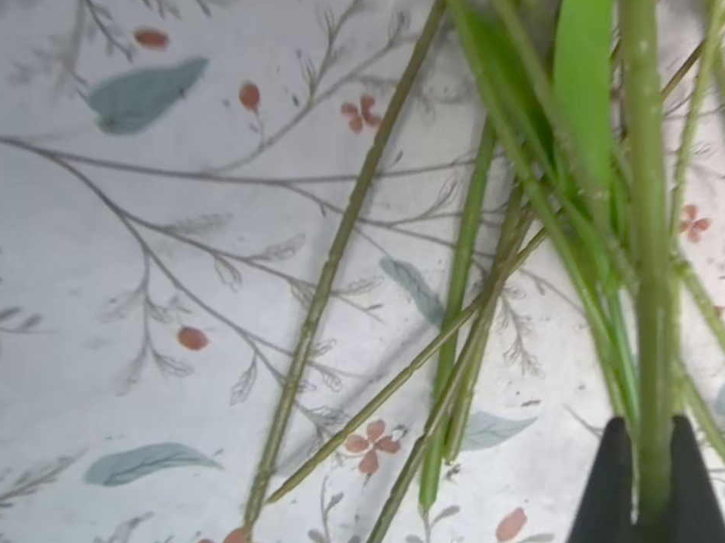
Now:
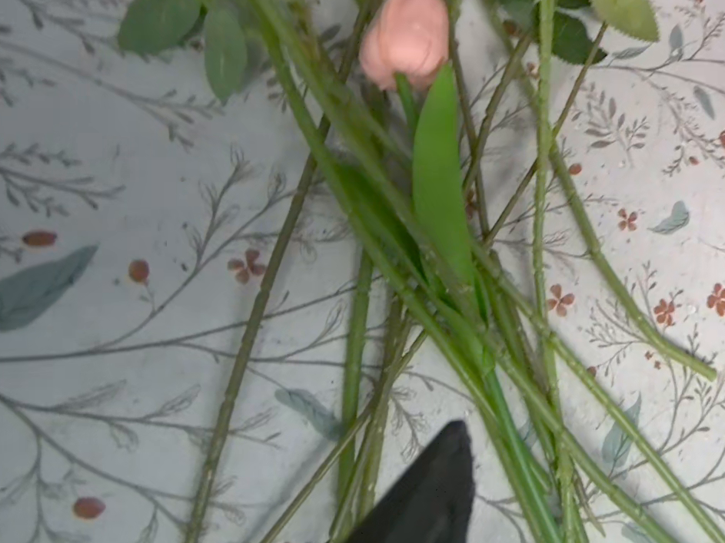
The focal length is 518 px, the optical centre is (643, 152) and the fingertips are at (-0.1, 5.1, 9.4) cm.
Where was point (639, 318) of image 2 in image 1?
out of view
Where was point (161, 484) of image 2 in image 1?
[263, 331]
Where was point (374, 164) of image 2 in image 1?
[513, 17]
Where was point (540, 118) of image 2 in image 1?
out of view
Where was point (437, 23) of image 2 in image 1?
out of view
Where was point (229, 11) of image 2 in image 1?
out of view
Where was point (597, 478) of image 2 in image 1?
[708, 429]
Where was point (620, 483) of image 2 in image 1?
out of view
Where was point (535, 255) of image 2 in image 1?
[678, 167]
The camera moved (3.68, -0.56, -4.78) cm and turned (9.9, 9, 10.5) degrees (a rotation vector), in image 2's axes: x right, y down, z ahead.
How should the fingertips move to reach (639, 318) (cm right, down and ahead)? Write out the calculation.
In image 1: out of view, so can't triangulate
Depth by eye: about 25.9 cm
Right of the camera: about -0.2 cm
Down from the camera: about 7.8 cm
Offset = (right, down, depth) - fingertips = (-0.2, 7.8, 25.9) - (-0.1, 5.1, 9.4) = (-0.1, 2.7, 16.5) cm
If I closed now, would that point be between the fingertips? no
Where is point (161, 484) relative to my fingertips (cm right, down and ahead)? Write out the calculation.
In image 1: (263, 331)
Lens distortion: small, but non-square pixels can throw off triangulation
Depth by eye: about 17.7 cm
Right of the camera: about -16.6 cm
Down from the camera: about 10.7 cm
Offset = (right, down, depth) - fingertips = (-16.6, 10.7, 17.7) - (-0.1, 5.1, 9.4) = (-16.5, 5.6, 8.3) cm
If I closed now, would that point be between the fingertips? no
